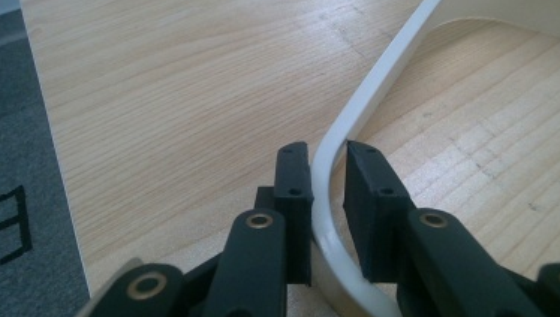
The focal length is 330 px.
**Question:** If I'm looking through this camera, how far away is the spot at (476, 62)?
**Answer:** about 15.4 cm

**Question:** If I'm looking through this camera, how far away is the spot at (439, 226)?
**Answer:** about 6.8 cm

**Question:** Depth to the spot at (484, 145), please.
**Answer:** about 13.0 cm

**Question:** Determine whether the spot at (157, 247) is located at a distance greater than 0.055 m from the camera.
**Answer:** yes

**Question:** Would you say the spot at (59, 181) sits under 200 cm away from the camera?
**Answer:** yes

